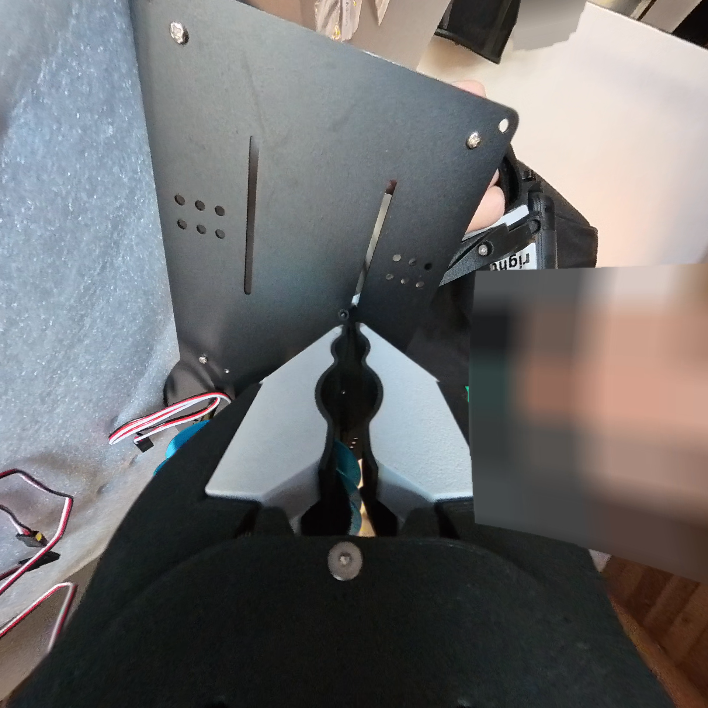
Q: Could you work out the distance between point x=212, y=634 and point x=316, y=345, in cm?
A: 8.8
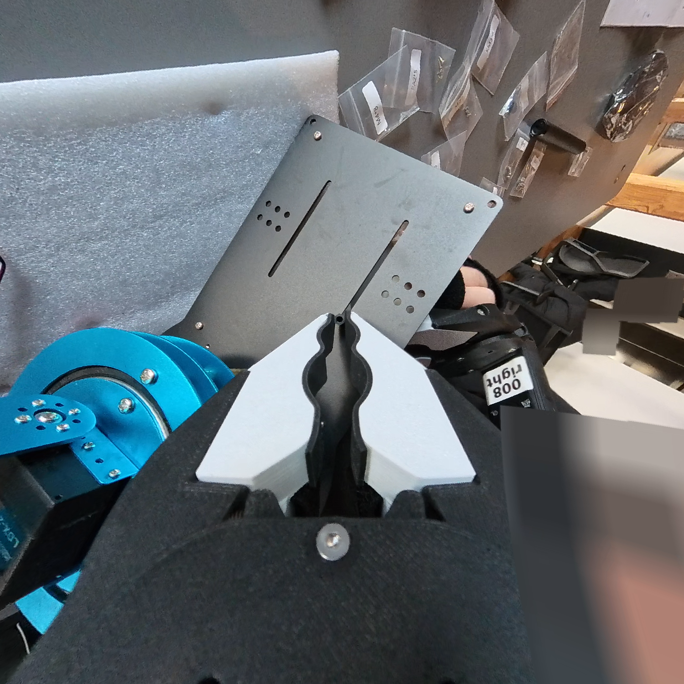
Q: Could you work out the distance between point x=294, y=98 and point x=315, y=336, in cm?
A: 15.4
